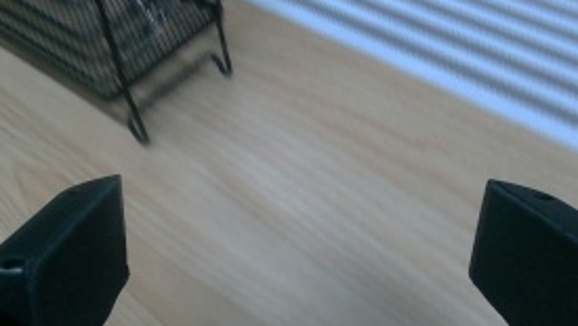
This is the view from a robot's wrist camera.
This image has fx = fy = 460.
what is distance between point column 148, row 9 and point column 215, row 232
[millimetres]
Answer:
159 mm
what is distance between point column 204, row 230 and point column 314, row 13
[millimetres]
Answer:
159 mm
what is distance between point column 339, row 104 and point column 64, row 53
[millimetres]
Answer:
158 mm
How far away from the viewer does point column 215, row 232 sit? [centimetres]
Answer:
19.4 cm
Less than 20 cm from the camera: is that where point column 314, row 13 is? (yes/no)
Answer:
no
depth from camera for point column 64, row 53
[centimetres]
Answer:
25.3 cm
